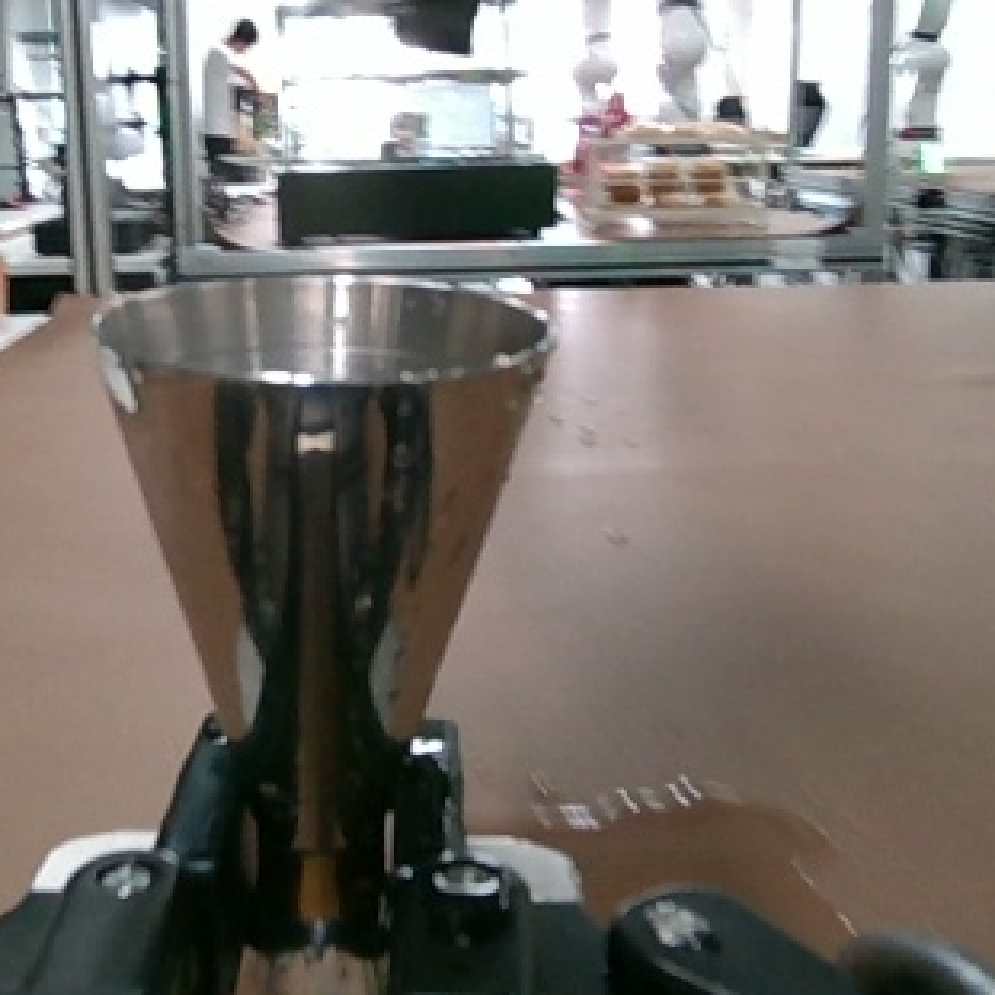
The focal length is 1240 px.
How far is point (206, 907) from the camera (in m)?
0.125
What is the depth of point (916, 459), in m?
0.729
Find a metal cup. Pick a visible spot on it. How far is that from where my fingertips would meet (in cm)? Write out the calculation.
Where the fingertips would meet: pixel (325, 831), depth ≈ 16.4 cm
Metal cup: pixel (318, 427), depth ≈ 10.6 cm
Forward = object depth − fingertip depth = 10.6 − 16.4 = -5.8 cm
Right of the fingertips ≈ 0.3 cm
Down from the fingertips ≈ -5.7 cm
Total distance = √(forward² + right² + down²) = √((-5.8)² + 0.3² + (-5.7)²) = 8.1 cm
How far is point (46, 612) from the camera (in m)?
0.531
